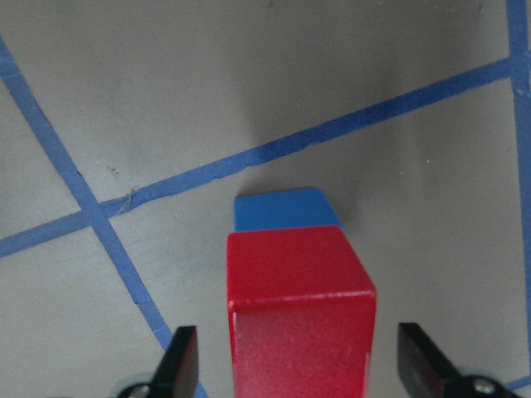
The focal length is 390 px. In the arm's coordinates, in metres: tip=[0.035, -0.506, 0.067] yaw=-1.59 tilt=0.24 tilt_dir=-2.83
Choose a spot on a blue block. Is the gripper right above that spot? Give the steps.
Blue block: at (301, 207)
Going straight down, the gripper lands at: (295, 337)
Offset right in the picture ≈ 0.010 m
Offset up in the picture ≈ 0.041 m
Picture right, in the arm's axes = (cos(yaw), sin(yaw)) = (cos(-1.59), sin(-1.59)) = (-0.019, -1.000)
Picture up, in the arm's axes = (-sin(yaw), cos(yaw)) = (1.000, -0.019)
Move = offset right × picture right + offset up × picture up = 0.010 × (-0.019, -1.000) + 0.041 × (1.000, -0.019) = (0.041, -0.011) m
New position = tip + move = (0.035, -0.506) + (0.041, -0.011) = (0.076, -0.517) m
Length of the move = √(0.041² + (-0.011)²) = 0.042 m
Lined up (within 0.02 m)? 0.042 ≥ 0.02, so no
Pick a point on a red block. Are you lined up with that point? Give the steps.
Red block: at (301, 293)
Going straight down, the gripper lands at: (295, 337)
Offset right in the picture ≈ -0.002 m
Offset up in the picture ≈ 0.038 m
Picture right, in the arm's axes = (cos(yaw), sin(yaw)) = (cos(-1.59), sin(-1.59)) = (-0.019, -1.000)
Picture up, in the arm's axes = (-sin(yaw), cos(yaw)) = (1.000, -0.019)
Move = offset right × picture right + offset up × picture up = -0.002 × (-0.019, -1.000) + 0.038 × (1.000, -0.019) = (0.038, 0.001) m
New position = tip + move = (0.035, -0.506) + (0.038, 0.001) = (0.073, -0.505) m
Length of the move = √(0.038² + 0.001²) = 0.038 m
Lined up (within 0.02 m)? 0.038 ≥ 0.02, so no
